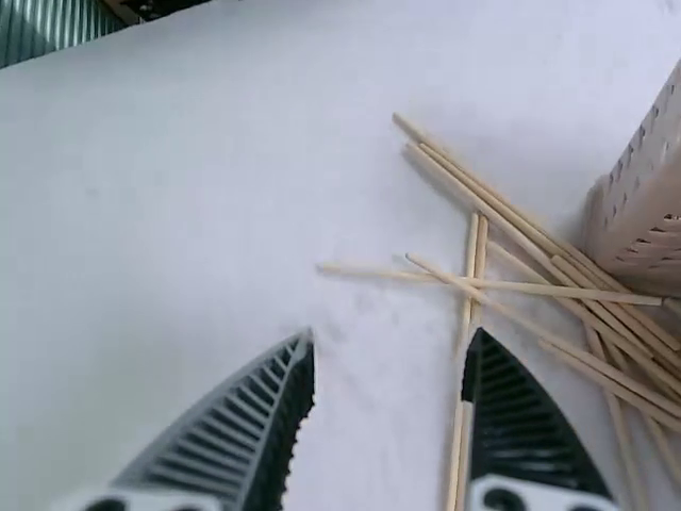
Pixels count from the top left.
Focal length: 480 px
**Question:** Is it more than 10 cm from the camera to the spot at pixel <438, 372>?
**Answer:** Yep.

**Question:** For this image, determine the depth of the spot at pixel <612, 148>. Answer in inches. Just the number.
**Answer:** 10.8

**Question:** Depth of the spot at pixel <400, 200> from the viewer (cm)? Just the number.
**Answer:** 28.7

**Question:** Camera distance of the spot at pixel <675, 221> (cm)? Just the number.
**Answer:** 18.3

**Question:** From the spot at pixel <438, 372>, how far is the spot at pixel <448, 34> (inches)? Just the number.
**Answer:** 8.2

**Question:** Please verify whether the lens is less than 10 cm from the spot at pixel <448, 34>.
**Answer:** Nope.

